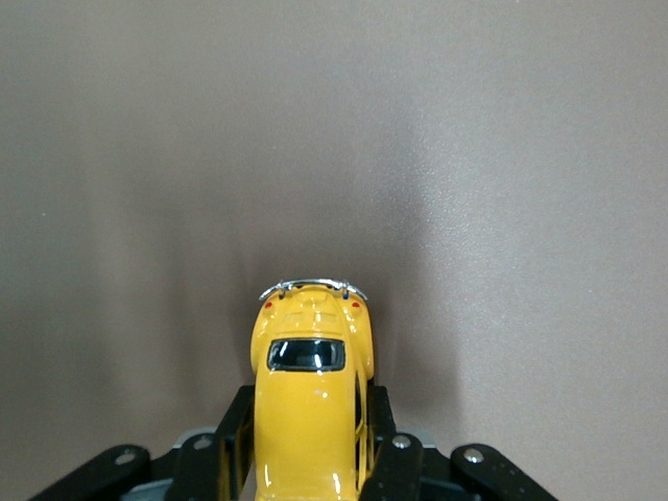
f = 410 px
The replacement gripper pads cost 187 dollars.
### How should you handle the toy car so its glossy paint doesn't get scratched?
I should hold it gently by its sides and avoid dragging it against hard surfaces.

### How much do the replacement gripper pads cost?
The replacement gripper pads cost 187 dollars.

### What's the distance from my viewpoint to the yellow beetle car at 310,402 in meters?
Its depth is about 0.132 m.

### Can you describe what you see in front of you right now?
A shiny toy car sits between my black gripper fingers at the bottom of the view, with its yellow body and chrome bumper visible. Beyond it is a plain grey surface with soft shadows and a faint sheen.

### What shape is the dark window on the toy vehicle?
It is roughly a rectangle with rounded corners.

